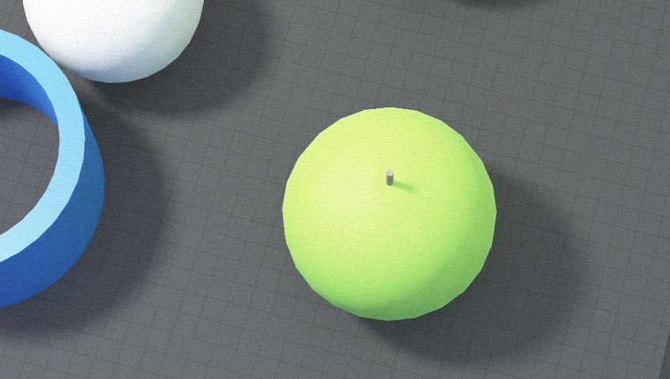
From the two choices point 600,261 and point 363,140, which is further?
point 600,261

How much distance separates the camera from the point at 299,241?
617 mm

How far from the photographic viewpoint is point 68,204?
627 mm

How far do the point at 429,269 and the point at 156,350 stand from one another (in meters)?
0.11

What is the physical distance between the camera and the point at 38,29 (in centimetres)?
65.2

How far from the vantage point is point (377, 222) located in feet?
1.97

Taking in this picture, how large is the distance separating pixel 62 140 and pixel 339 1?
0.430 feet

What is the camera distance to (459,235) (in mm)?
607

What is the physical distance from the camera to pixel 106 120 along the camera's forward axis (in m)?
0.69

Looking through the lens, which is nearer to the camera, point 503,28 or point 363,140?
point 363,140

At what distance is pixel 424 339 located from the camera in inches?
25.83

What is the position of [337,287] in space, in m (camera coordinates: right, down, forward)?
(0.001, 0.033, 0.614)

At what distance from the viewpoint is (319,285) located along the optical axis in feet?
2.04

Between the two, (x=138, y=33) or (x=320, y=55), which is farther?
(x=320, y=55)

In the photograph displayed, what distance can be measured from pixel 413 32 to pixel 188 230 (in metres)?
0.12

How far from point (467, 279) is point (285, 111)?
0.11 m

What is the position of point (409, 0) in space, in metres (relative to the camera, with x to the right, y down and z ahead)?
(0.029, -0.073, 0.700)

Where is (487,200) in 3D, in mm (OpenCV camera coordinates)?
(52, 4, 619)

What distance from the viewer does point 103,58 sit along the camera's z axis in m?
0.65

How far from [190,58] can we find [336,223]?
123 millimetres

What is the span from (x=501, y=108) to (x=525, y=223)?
0.152 ft
